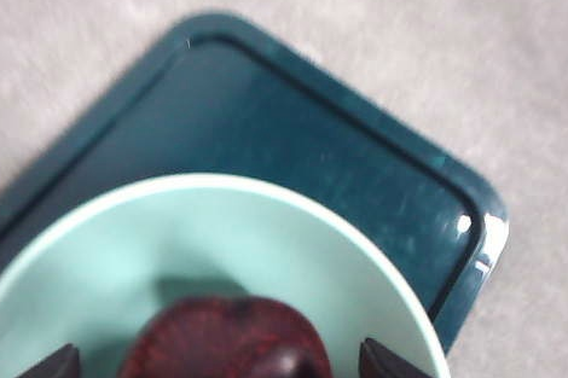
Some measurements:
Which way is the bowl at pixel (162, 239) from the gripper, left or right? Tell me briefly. Should be left.
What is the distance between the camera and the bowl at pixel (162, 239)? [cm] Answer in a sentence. It's roughly 16.8 cm from the lens.
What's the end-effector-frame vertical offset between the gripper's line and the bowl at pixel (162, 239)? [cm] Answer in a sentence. The bowl at pixel (162, 239) is 0.8 cm up.
